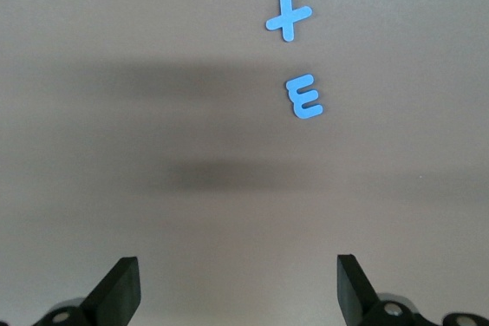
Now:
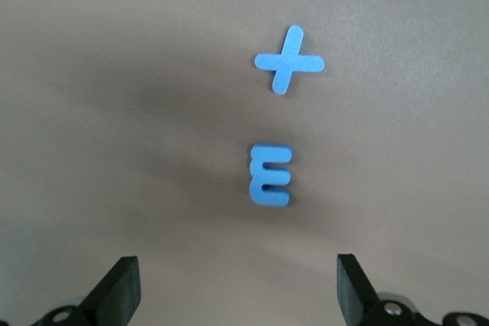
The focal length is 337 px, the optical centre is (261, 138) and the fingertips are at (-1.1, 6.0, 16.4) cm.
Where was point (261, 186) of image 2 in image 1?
[301, 106]
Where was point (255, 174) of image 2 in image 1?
[294, 100]
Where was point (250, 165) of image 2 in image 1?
[289, 95]
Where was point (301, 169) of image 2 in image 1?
[323, 85]
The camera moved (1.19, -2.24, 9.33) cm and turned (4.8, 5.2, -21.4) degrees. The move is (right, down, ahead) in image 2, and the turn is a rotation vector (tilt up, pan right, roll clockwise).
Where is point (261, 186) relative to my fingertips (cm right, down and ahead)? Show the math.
In image 1: (301, 106)
Lens distortion: small
With the camera's turn undone = (301, 106) rotated by (-4.8, -5.2, 21.4) degrees = (274, 145)
Shift in y = 145 − 186 = -41 px
Pixels from centre = 145 − 138 = 7 px
Depth = (focal length × move down − pixels from centre × move ahead) ÷ shift = (337 × (-2.24) − 7 × 9.33) ÷ (-41) = (-754.88 − 65.31) ÷ (-41) = -820.19 ÷ (-41) = 20.0 cm
Right of the camera = (x − centre x) × depth ÷ focal length = (261 − 261) × 20.0 ÷ 337 = 0.0 cm
Down from the camera = (y − centre y) × depth ÷ focal length = (186 − 138) × 20.0 ÷ 337 = 2.8 cm
From the fingertips = (right, down, depth) − fingertips = (0.0, 2.8, 20.0) − (-1.1, 6.0, 16.4) = (1.1, -3.2, 3.6) cm
If I closed now, would that point be between the fingertips? no
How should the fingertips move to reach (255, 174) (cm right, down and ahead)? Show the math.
In image 1: (294, 100)
Lens distortion: small
With the camera's turn undone = (294, 100) rotated by (-4.8, -5.2, 21.4) degrees = (270, 137)
Shift in y = 137 − 174 = -37 px
Pixels from centre = 137 − 138 = -1 px
Depth = (focal length × move down − pixels from centre × move ahead) ÷ shift = (337 × (-2.24) − (-1) × 9.33) ÷ (-37) = (-754.88 − (-9.33)) ÷ (-37) = -745.55 ÷ (-37) = 20.1 cm
Right of the camera = (x − centre x) × depth ÷ focal length = (255 − 261) × 20.1 ÷ 337 = -0.4 cm
Down from the camera = (y − centre y) × depth ÷ focal length = (174 − 138) × 20.1 ÷ 337 = 2.1 cm
From the fingertips = (right, down, depth) − fingertips = (-0.4, 2.1, 20.1) − (-1.1, 6.0, 16.4) = (0.7, -3.9, 3.7) cm
If I closed now, would that point be between the fingertips? no
